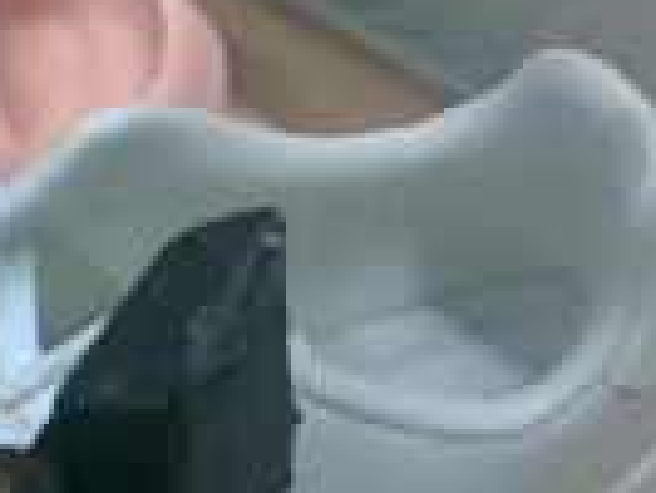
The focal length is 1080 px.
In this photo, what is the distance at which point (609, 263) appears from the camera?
0.598 feet

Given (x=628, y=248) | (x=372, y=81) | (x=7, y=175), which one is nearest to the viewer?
(x=628, y=248)

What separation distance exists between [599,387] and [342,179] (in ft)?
0.224

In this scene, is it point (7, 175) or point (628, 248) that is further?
point (7, 175)

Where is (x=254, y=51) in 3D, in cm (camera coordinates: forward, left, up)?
(36.4, 2.4, 6.5)

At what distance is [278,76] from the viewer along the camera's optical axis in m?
0.355

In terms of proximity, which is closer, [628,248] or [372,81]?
[628,248]

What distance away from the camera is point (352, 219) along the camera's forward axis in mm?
226

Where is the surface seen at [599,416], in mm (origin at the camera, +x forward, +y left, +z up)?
(180, -47, -29)

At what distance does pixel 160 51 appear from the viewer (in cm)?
30.9

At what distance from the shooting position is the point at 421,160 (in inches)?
8.64

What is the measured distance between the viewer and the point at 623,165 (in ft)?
0.597

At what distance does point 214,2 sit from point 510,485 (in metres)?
0.252

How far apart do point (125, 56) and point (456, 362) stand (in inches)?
5.79

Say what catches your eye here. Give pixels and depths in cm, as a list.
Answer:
- white sneaker [406, 352]: 24.5 cm

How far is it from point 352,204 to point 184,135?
0.140 feet

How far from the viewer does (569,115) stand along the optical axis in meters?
0.198

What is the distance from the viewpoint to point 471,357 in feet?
0.796
